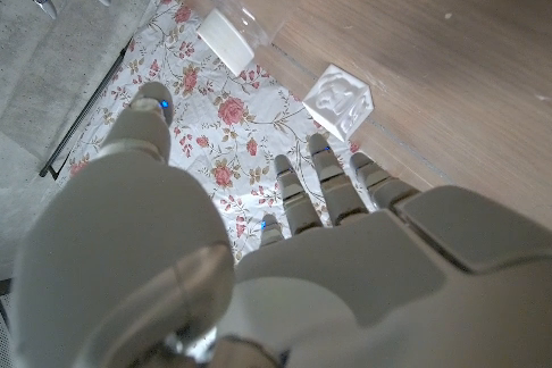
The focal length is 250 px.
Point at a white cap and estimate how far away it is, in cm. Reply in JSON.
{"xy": [219, 33], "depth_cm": 15.2}
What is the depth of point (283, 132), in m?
0.689
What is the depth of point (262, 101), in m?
0.714
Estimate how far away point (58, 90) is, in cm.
91.0
